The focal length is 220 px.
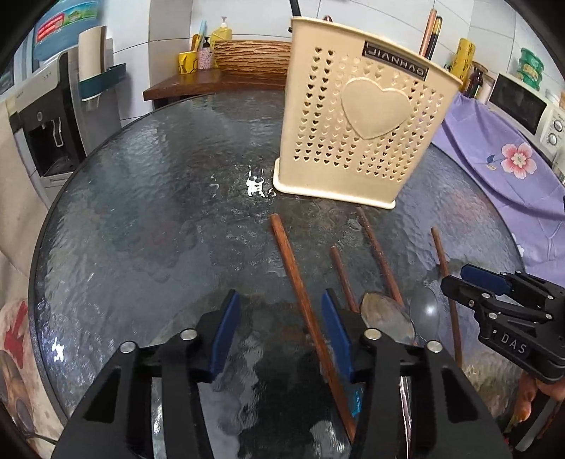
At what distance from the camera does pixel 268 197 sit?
0.199 meters

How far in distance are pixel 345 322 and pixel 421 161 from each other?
1.240 feet

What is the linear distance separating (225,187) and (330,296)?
0.480 ft

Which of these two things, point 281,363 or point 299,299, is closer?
point 281,363

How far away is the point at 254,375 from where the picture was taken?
10.6 centimetres

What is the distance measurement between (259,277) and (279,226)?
45mm

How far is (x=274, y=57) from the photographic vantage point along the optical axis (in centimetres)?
48.8

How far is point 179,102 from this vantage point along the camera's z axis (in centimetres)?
37.1

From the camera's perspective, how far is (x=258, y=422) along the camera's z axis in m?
0.087

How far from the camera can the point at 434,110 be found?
12.2cm

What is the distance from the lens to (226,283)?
14.1 cm

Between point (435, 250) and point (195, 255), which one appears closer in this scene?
point (195, 255)

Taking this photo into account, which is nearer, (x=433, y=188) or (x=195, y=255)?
(x=195, y=255)

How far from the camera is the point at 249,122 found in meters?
0.312

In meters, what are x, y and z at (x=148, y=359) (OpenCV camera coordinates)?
(-0.052, 0.048, 0.063)

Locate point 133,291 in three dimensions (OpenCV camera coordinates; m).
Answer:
(-0.106, 0.038, 0.124)

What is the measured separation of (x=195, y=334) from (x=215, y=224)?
111 mm

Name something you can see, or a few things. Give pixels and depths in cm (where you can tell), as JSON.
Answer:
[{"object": "cream utensil caddy", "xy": [360, 116], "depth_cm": 13.8}, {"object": "glass tabletop", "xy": [141, 212]}]
